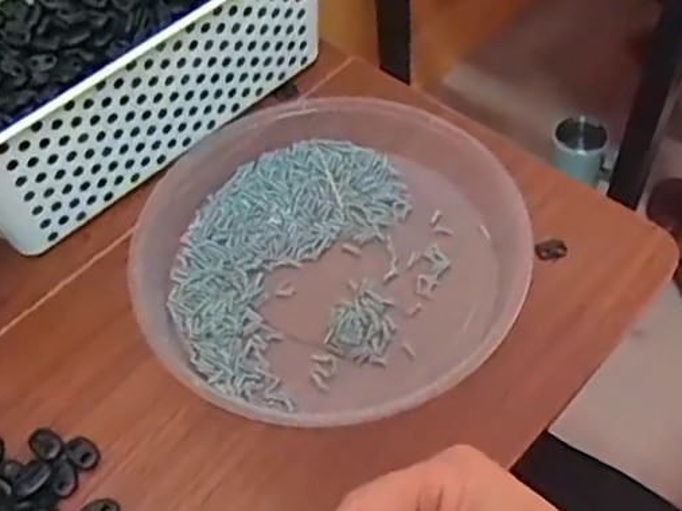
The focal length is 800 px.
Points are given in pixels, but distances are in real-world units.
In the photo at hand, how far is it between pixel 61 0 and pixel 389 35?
52.4cm

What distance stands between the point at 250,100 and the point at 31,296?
0.205 metres

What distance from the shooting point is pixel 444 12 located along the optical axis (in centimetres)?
130.0

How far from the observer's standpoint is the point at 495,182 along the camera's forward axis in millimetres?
508

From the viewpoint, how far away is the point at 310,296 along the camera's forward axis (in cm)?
49.7

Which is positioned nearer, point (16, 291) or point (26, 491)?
point (26, 491)

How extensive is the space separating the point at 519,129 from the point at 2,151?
0.940 metres

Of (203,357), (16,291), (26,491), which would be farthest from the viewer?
(16,291)

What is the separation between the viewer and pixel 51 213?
510 millimetres

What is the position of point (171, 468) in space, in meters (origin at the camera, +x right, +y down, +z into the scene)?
(-0.095, 0.119, 0.448)

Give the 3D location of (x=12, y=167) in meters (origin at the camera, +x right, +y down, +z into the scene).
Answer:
(-0.189, -0.051, 0.461)

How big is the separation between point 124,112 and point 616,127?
1099 millimetres

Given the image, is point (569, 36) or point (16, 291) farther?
point (569, 36)

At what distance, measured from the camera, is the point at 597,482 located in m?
0.505

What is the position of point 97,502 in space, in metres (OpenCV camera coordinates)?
(-0.129, 0.131, 0.424)

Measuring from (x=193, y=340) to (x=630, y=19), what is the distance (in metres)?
0.994

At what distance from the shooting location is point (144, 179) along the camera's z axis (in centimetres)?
55.6

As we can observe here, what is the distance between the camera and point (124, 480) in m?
0.442

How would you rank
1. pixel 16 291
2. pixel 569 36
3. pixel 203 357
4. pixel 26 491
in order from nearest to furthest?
pixel 26 491 < pixel 203 357 < pixel 16 291 < pixel 569 36

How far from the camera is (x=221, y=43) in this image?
52.8 cm

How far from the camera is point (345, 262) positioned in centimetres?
51.0

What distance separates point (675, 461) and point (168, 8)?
33.39 inches

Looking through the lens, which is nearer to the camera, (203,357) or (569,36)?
(203,357)
